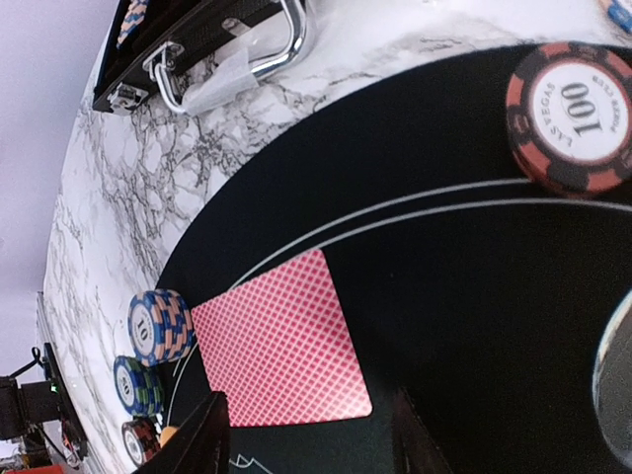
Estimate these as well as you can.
The spot at 193,305 vs the spot at 336,167: how much deeper into the scene is the first? Measure in cm. 4.7
Compute the depth of the spot at 313,331 in camera coordinates. Measure in cm. 12.4
From this vantage point, how far off is the spot at 366,432? Measure in cm. 10.7
What's the spatial distance between the spot at 473,32 and the spot at 336,167? Measure in cm. 7.1
how far away is the spot at 340,296 from the camera in this shot
Measure in cm. 11.8
